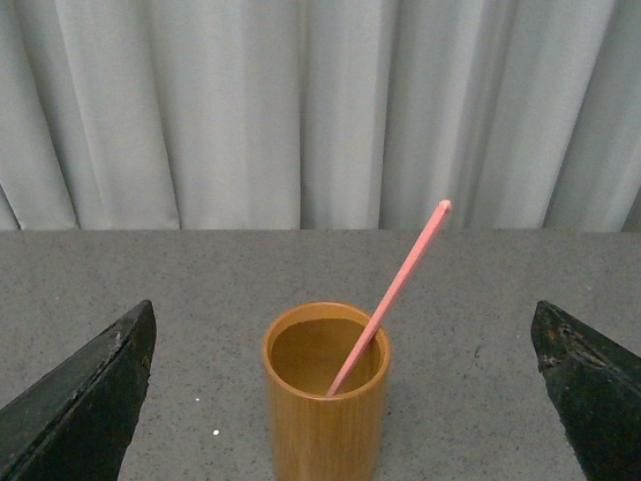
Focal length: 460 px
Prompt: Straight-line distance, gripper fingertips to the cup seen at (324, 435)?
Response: Approximately 8.4 in.

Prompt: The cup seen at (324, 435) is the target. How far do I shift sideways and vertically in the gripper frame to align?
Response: Right by 0.4 in / down by 7.4 in.

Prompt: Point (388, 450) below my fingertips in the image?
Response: Yes.

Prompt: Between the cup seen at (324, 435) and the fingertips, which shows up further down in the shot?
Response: The cup seen at (324, 435).

